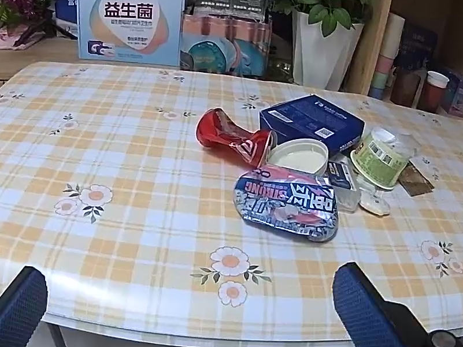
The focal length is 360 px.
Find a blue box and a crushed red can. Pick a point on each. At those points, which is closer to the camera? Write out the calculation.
Blue box: pixel (313, 116), depth ≈ 54.4 cm
Crushed red can: pixel (217, 131), depth ≈ 46.0 cm
Compare the depths: 46.0 < 54.4
Answer: crushed red can
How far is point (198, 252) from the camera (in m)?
0.353
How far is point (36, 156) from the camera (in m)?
0.464
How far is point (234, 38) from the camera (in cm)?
74.3
